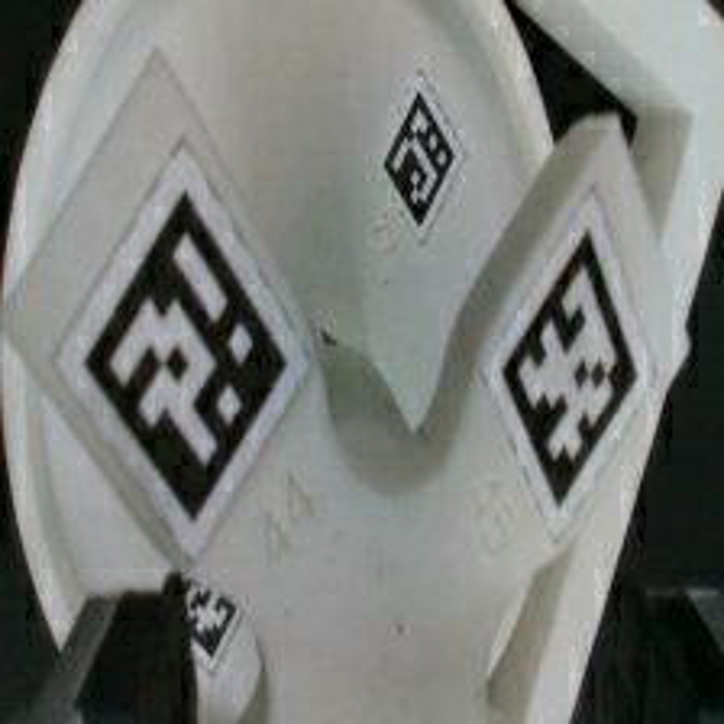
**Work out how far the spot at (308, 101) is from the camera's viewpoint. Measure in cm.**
18.9 centimeters.

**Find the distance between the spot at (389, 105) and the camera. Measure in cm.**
19.5 centimeters.

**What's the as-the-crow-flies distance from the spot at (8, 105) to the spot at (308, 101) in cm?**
10.1 centimeters.

